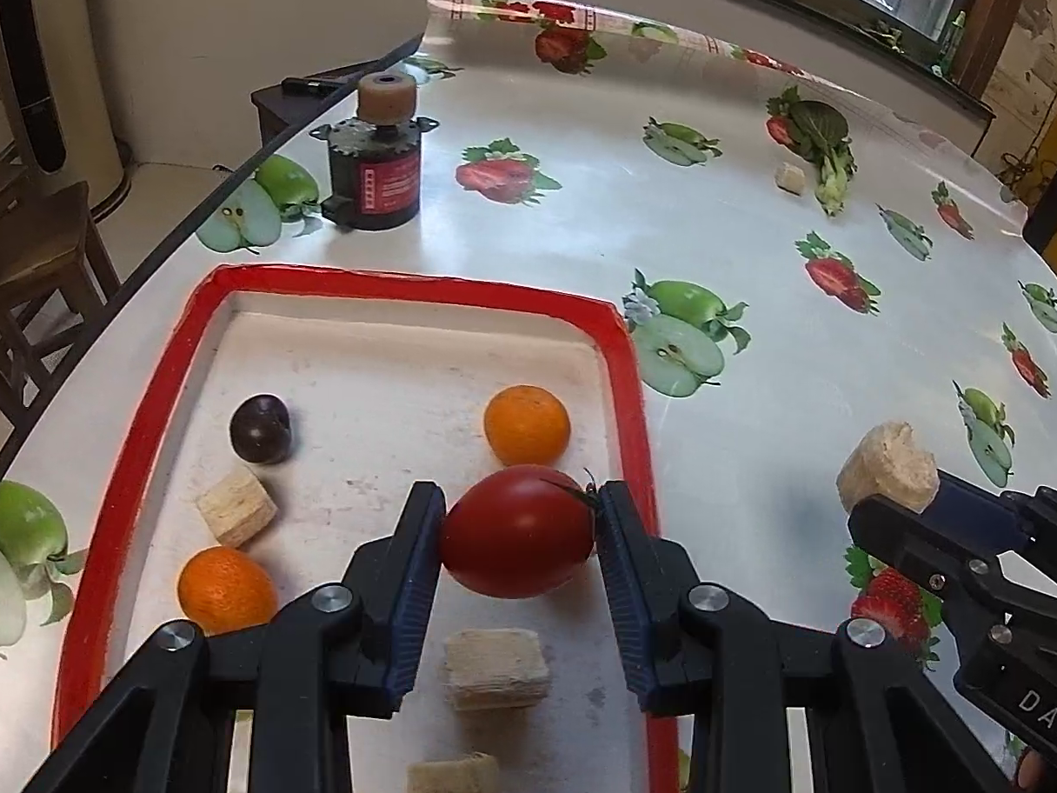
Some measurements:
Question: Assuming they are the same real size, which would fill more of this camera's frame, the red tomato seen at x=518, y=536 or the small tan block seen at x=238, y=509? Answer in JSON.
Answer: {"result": "the red tomato"}

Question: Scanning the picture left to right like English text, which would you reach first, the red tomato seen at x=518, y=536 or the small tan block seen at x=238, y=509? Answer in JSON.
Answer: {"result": "the small tan block"}

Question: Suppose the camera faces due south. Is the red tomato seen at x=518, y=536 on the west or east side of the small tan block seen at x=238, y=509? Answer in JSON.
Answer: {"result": "west"}

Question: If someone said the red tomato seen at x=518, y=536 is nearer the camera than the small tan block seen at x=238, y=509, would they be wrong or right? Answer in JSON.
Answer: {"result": "right"}

